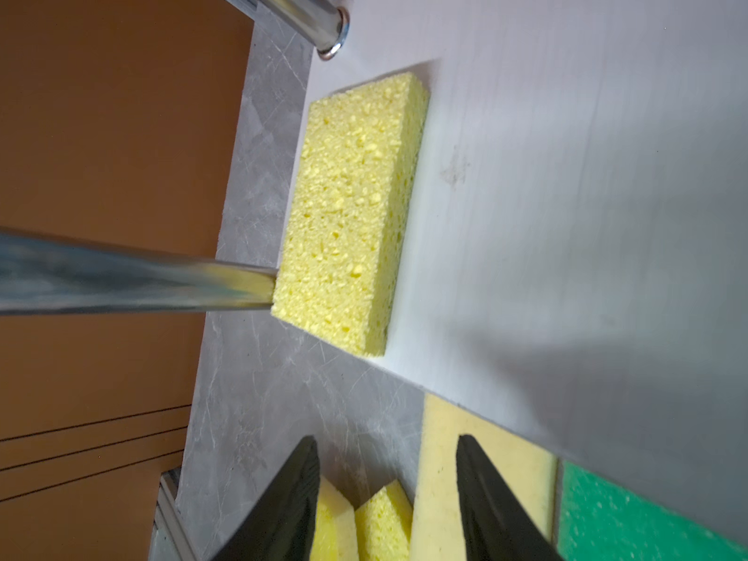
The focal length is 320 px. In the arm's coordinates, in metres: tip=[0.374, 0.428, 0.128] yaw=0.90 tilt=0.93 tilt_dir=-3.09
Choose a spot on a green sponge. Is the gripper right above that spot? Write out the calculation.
Green sponge: pixel (614, 524)
Where the gripper would land: (451, 422)
Gap right in the picture ≈ 0.044 m
Gap up in the picture ≈ -0.039 m
Picture right, in the arm's axes = (cos(yaw), sin(yaw)) = (cos(0.90), sin(0.90)) = (0.622, 0.783)
Picture up, in the arm's axes = (-sin(yaw), cos(yaw)) = (-0.783, 0.622)
Move = gap right × picture right + gap up × picture up = 0.044 × (0.622, 0.783) + (-0.039) × (-0.783, 0.622) = (0.058, 0.010) m
Target = tip + move = (0.374, 0.428) + (0.058, 0.010) = (0.432, 0.438) m
Distance to move = √(0.058² + 0.010²) = 0.059 m
Lined up (within 0.02 m)? 0.059 ≥ 0.02, so no
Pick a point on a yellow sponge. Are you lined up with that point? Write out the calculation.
Yellow sponge: pixel (386, 513)
Where the gripper would land: (451, 422)
Gap right in the picture ≈ -0.081 m
Gap up in the picture ≈ -0.075 m
Picture right, in the arm's axes = (cos(yaw), sin(yaw)) = (cos(0.90), sin(0.90)) = (0.622, 0.783)
Picture up, in the arm's axes = (-sin(yaw), cos(yaw)) = (-0.783, 0.622)
Move = gap right × picture right + gap up × picture up = -0.081 × (0.622, 0.783) + (-0.075) × (-0.783, 0.622) = (0.008, -0.110) m
Target = tip + move = (0.374, 0.428) + (0.008, -0.110) = (0.382, 0.318) m
Distance to move = √(0.008² + (-0.110)²) = 0.110 m
Lined up (within 0.02 m)? 0.110 ≥ 0.02, so no
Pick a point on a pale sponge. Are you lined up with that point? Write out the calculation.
Pale sponge: pixel (333, 295)
Where the gripper would land: (451, 422)
Gap right in the picture ≈ -0.052 m
Gap up in the picture ≈ 0.049 m
Picture right, in the arm's axes = (cos(yaw), sin(yaw)) = (cos(0.90), sin(0.90)) = (0.622, 0.783)
Picture up, in the arm's axes = (-sin(yaw), cos(yaw)) = (-0.783, 0.622)
Move = gap right × picture right + gap up × picture up = -0.052 × (0.622, 0.783) + 0.049 × (-0.783, 0.622) = (-0.071, -0.010) m
Target = tip + move = (0.374, 0.428) + (-0.071, -0.010) = (0.303, 0.418) m
Distance to move = √((-0.071)² + (-0.010)²) = 0.072 m
Lined up (within 0.02 m)? 0.072 ≥ 0.02, so no
